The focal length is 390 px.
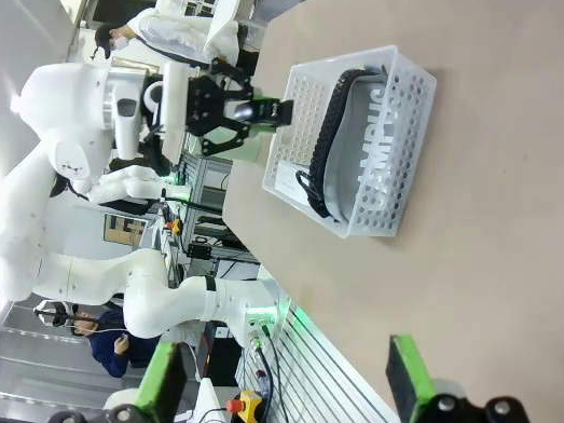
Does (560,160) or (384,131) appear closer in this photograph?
(560,160)

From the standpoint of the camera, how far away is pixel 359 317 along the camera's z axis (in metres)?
0.48

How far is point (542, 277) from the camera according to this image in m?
0.26

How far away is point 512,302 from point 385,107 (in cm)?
22.5

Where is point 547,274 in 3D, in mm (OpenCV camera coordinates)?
(214, 48, 260)

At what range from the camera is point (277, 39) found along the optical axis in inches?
37.37

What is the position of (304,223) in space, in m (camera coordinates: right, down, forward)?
(0.038, 0.021, 0.659)

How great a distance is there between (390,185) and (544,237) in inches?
7.34

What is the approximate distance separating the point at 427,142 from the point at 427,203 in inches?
2.78

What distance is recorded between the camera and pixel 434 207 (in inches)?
15.59

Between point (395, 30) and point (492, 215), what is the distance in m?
0.32

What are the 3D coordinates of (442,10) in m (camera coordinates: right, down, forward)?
(0.202, -0.251, 0.414)

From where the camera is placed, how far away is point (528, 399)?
9.64 inches

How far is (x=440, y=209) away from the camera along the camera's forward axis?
386 millimetres

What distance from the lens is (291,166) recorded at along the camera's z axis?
0.65 m

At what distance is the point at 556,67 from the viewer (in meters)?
0.27

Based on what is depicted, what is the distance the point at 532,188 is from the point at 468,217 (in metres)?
0.08

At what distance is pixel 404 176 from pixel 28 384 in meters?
3.87

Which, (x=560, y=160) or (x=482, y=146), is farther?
(x=482, y=146)

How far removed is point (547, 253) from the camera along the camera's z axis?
0.26 meters

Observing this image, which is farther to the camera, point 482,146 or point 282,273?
point 282,273

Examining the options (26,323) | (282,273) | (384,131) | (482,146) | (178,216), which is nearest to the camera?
(482,146)

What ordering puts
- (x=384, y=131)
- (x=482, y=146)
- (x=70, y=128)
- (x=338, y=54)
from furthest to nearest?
(x=338, y=54) > (x=70, y=128) > (x=384, y=131) > (x=482, y=146)
